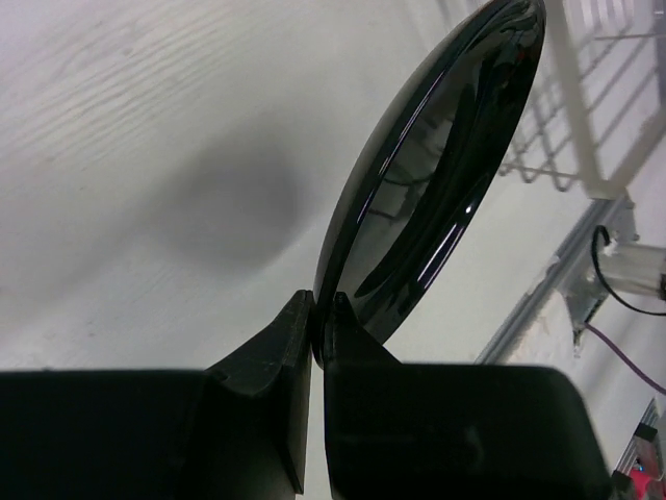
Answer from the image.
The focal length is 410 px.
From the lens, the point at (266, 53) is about 23.6 cm away.
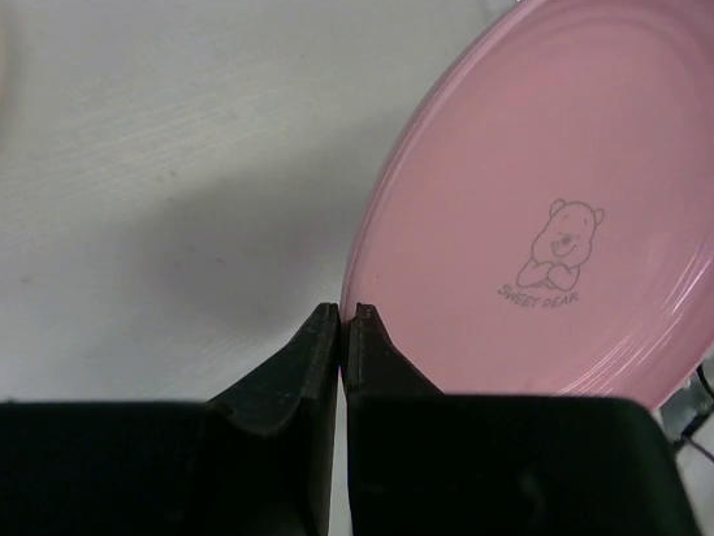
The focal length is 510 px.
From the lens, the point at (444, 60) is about 39.5 cm away.
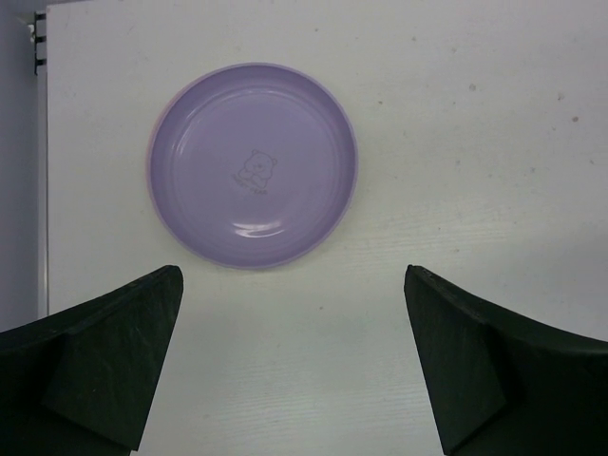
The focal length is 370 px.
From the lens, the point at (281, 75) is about 37.2 cm away.
